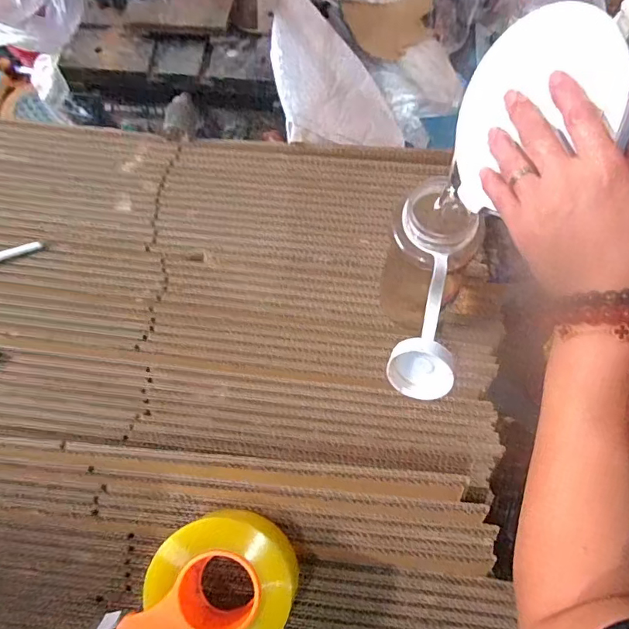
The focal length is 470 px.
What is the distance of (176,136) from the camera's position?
0.725m

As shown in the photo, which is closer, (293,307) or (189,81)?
(293,307)

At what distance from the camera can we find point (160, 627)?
1.355ft

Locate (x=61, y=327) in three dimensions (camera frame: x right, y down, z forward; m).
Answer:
(-0.315, 0.022, 0.632)

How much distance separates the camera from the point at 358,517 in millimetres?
476

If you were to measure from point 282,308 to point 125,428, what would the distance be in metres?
0.238

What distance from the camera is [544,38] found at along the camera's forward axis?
33.2cm

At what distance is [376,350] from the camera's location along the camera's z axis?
578 millimetres

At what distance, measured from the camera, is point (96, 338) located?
622 millimetres

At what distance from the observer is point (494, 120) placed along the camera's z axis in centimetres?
36.1

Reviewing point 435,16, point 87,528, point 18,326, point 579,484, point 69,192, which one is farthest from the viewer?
point 435,16

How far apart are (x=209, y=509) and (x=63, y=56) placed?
0.641 m

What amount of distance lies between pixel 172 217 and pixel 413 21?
552mm

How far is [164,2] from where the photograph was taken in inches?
29.01

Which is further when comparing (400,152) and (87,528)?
(400,152)

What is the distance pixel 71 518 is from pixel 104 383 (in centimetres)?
16.3

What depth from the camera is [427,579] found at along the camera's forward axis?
0.470m

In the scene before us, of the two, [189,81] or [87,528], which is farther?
[189,81]

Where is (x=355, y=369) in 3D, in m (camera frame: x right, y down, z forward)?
(0.053, 0.070, 0.575)

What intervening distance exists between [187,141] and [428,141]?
0.401 metres

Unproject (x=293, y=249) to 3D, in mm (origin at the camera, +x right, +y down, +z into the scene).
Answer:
(-23, -78, 635)

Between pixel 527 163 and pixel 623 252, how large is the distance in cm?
8.6

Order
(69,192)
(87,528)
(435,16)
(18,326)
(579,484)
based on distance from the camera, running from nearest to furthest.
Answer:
1. (579,484)
2. (87,528)
3. (18,326)
4. (69,192)
5. (435,16)
